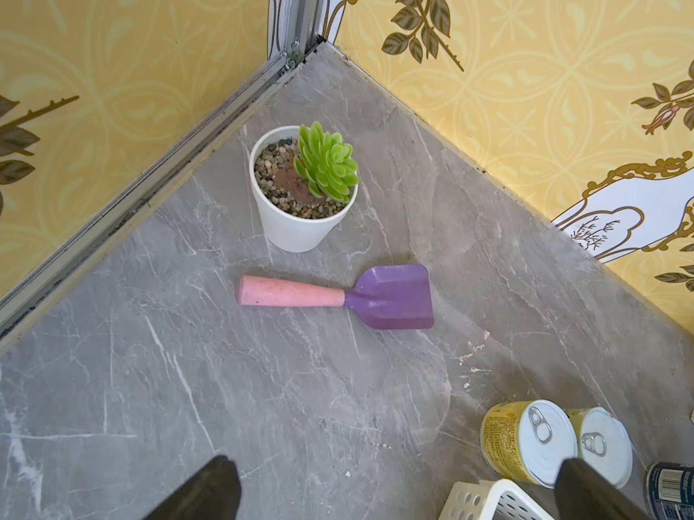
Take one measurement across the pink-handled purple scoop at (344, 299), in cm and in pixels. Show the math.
Physical size ~ 19.1 cm
Edge pixels: (245, 305), (430, 295)
Size in pixels = sqrt((430 - 245)**2 + (305 - 295)**2) = 185 px
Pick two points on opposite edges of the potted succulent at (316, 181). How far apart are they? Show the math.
Physical size ~ 8.6 cm
Edge pixels: (255, 200), (357, 169)
Size in pixels = sqrt((357 - 255)**2 + (200 - 169)**2) = 107 px
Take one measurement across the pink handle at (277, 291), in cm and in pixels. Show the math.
Physical size ~ 10.2 cm
Edge pixels: (236, 290), (344, 294)
Size in pixels = sqrt((344 - 236)**2 + (294 - 290)**2) = 108 px
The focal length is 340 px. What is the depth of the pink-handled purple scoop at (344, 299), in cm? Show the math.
Depth = focal length * physical size / size in pixels = 340 * 19.1 / 185 = 35.1 cm
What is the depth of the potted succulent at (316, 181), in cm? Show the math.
Depth = focal length * physical size / size in pixels = 340 * 8.6 / 107 = 27.3 cm
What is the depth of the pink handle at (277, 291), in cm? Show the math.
Depth = focal length * physical size / size in pixels = 340 * 10.2 / 108 = 32.1 cm
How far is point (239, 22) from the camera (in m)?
0.37
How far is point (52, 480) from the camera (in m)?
0.24
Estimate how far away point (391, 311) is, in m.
0.36
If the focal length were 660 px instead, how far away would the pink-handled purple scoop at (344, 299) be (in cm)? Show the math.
Depth = focal length * physical size / size in pixels = 660 * 19.1 / 185 = 68.1 cm
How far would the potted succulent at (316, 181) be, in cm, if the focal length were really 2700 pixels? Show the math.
Depth = focal length * physical size / size in pixels = 2700 * 8.6 / 107 = 217.0 cm
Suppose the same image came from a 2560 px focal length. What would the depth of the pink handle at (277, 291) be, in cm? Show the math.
Depth = focal length * physical size / size in pixels = 2560 * 10.2 / 108 = 241.8 cm
